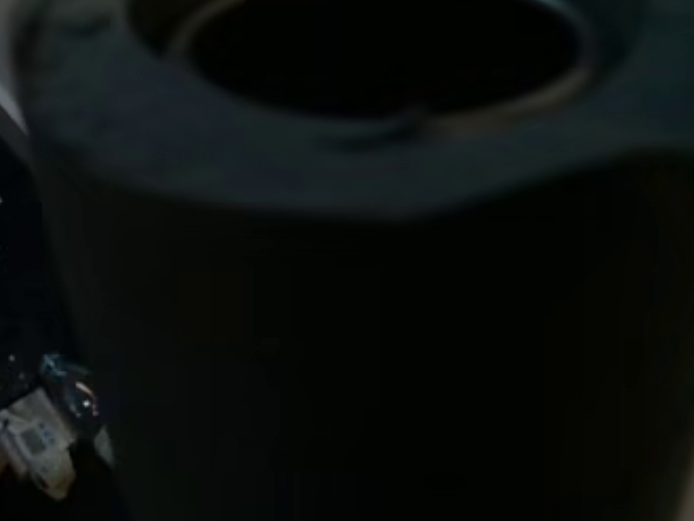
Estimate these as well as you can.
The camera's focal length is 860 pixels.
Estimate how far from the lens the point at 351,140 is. ~6.1 cm
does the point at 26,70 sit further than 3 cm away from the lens yes
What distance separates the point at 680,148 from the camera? ~9.1 cm
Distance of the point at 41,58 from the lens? ~7.2 cm
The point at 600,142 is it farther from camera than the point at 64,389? no
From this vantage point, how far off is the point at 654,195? ~8.8 cm
